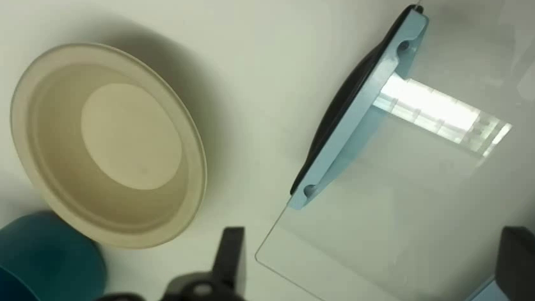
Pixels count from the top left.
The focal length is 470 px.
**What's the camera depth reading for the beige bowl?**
37.5 cm

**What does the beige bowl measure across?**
15.6 cm

